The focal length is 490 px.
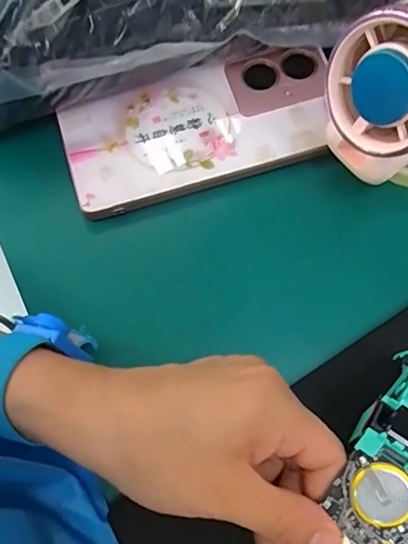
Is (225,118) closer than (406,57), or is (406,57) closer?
(406,57)

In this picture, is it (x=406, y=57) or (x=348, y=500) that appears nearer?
(x=348, y=500)

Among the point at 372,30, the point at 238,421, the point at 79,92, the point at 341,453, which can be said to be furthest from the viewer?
the point at 79,92

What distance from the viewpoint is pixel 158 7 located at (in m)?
0.26

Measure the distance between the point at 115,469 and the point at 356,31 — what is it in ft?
0.66

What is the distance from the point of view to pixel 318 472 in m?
0.19

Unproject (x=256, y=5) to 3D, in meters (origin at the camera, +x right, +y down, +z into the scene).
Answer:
(0.028, -0.137, 0.270)

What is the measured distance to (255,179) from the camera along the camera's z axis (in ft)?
0.94

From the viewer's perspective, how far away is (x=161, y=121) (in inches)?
11.51

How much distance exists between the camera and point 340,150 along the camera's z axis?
0.27 meters

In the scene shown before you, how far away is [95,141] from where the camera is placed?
291 mm

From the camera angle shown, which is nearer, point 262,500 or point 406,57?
point 262,500

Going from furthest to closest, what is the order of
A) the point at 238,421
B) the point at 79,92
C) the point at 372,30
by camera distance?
the point at 79,92 > the point at 372,30 > the point at 238,421

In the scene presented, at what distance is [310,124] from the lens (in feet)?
0.95

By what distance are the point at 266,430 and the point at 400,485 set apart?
60mm

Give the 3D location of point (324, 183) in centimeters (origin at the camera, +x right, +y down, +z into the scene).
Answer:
(7.0, -5.0, 28.8)

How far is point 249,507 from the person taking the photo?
17.3cm

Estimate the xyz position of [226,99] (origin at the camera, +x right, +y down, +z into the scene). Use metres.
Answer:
(0.014, -0.099, 0.299)

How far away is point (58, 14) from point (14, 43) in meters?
0.03

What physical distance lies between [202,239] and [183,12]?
4.64 inches

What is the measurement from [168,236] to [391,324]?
134 mm

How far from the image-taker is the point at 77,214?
0.905 ft
